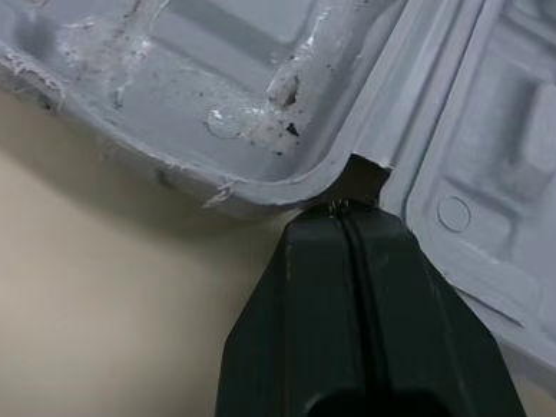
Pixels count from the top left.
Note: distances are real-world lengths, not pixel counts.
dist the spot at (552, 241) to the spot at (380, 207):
0.043 m
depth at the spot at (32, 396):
0.093 m
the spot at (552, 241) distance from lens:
0.113 m
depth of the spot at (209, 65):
0.113 m
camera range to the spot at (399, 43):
0.109 m
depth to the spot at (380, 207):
0.095 m
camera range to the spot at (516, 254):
0.110 m
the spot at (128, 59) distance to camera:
0.109 m
